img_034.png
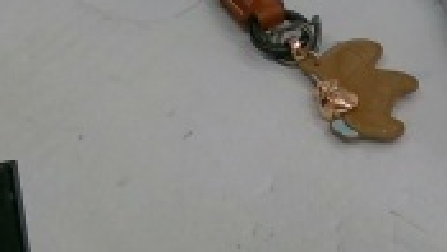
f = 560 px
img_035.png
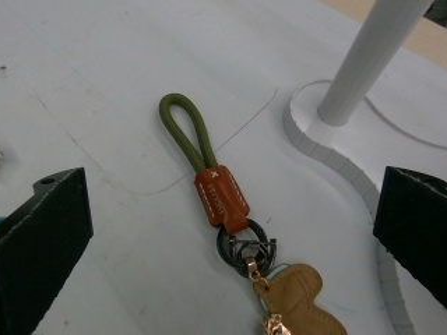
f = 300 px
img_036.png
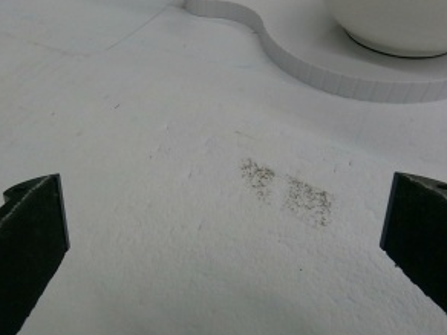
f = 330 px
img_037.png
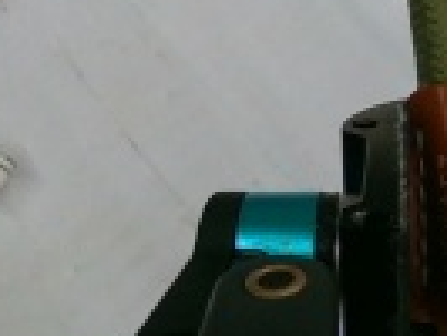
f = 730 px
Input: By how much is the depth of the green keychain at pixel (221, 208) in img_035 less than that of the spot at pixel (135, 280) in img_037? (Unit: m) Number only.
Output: 0.106
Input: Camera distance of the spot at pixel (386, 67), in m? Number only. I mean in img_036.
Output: 0.226
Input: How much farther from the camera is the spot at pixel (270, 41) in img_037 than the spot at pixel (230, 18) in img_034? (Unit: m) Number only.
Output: 0.041
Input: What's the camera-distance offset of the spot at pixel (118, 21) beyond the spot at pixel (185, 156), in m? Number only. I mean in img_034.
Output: 0.065
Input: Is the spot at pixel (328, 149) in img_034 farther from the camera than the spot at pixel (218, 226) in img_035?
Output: yes
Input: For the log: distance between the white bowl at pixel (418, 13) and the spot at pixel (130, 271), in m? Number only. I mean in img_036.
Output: 0.201
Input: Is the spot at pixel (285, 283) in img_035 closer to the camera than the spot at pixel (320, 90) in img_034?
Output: yes
